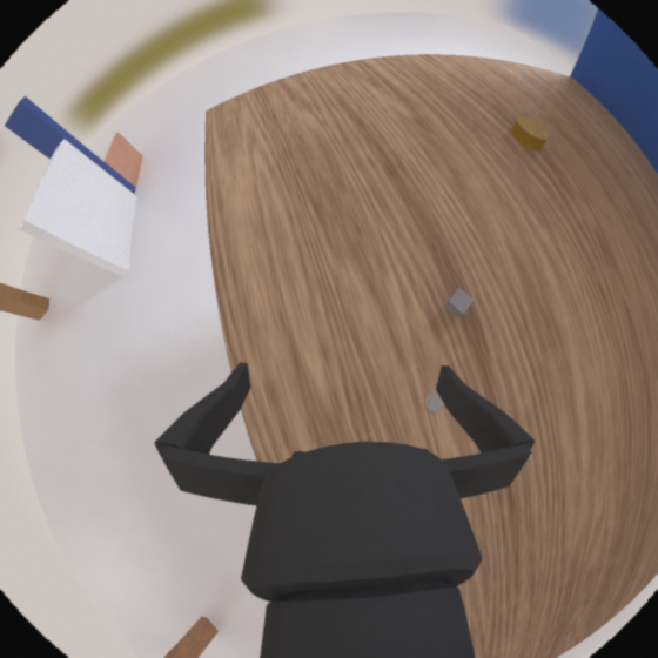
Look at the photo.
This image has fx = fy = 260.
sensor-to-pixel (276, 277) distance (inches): 10
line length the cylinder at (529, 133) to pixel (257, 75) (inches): 102
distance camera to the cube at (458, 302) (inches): 8
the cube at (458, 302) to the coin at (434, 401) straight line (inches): 4
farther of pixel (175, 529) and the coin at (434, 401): pixel (175, 529)
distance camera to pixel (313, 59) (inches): 58
